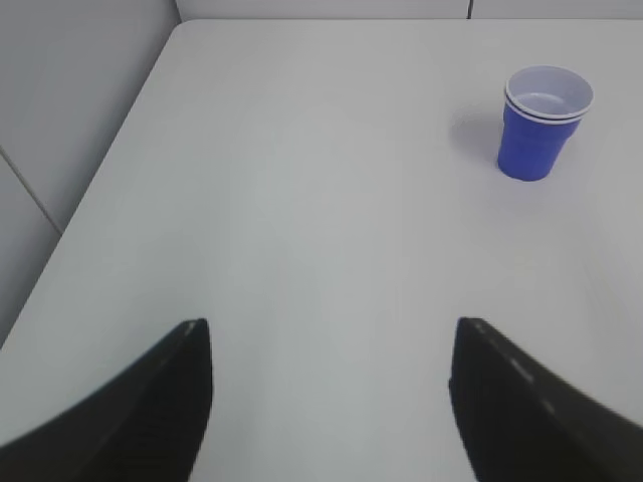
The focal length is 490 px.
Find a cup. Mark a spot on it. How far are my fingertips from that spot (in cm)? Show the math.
Where the fingertips would meet: at (330, 354), depth ≈ 12.0 cm
Cup: at (548, 99), depth ≈ 45.4 cm
Ahead = object depth − fingertip depth = 45.4 − 12.0 = 33.4 cm
Right of the fingertips ≈ 20.4 cm
Down from the fingertips ≈ -14.5 cm
Distance = √(ahead² + right² + down²) = √(33.4² + 20.4² + (-14.5)²) = 41.7 cm
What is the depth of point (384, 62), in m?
0.610
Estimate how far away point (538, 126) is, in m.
0.414
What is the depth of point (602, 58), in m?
0.589
